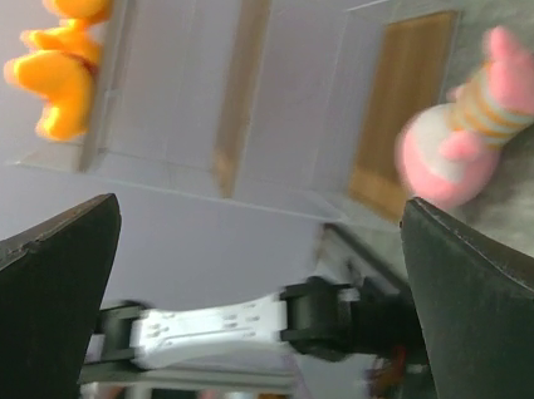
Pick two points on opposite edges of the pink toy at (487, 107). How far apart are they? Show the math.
Real span ~ 17.5 cm
Edge pixels: (412, 194), (533, 56)
Span in the image = sqrt((533 - 412)**2 + (194 - 56)**2) = 184 px
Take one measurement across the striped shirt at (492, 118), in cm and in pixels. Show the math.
Real span ~ 6.6 cm
Edge pixels: (462, 86), (511, 138)
Span in the image = sqrt((511 - 462)**2 + (138 - 86)**2) = 71 px
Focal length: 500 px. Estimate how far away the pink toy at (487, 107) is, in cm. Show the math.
Depth = focal length * real span / span in the image = 500 * 17.5 / 184 = 47.6 cm
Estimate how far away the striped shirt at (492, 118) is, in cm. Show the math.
Depth = focal length * real span / span in the image = 500 * 6.6 / 71 = 46.5 cm
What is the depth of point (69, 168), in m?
0.570
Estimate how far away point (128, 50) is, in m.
0.716
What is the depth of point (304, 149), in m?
0.827
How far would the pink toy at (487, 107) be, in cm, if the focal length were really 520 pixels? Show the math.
Depth = focal length * real span / span in the image = 520 * 17.5 / 184 = 49.5 cm
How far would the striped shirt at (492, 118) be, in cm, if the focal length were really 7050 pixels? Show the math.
Depth = focal length * real span / span in the image = 7050 * 6.6 / 71 = 655.4 cm
